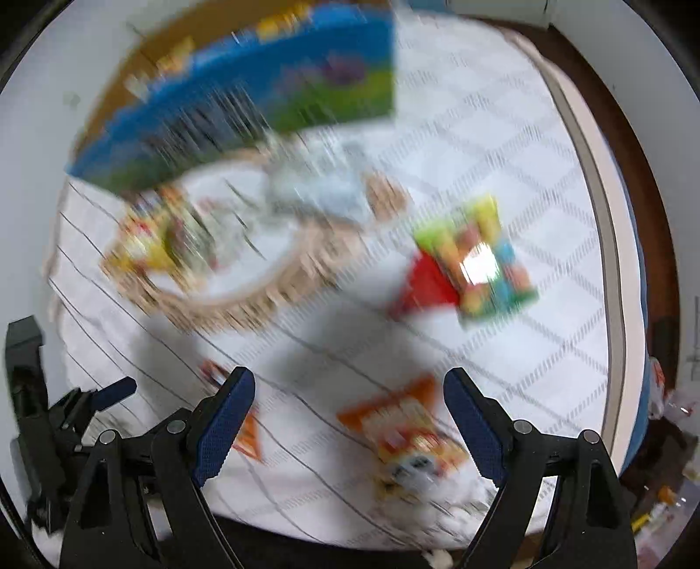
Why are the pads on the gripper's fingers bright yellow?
The pads on the gripper's fingers are not bright yellow; they are dark blue.
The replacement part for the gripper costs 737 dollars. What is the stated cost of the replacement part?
737 dollars
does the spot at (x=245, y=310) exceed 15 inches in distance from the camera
no
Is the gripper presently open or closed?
The gripper is open, with a wide gap between its two jaws.
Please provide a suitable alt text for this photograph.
A robotic gripper is positioned above a table with a patterned white cover, on which colourful packets and a box are scattered.
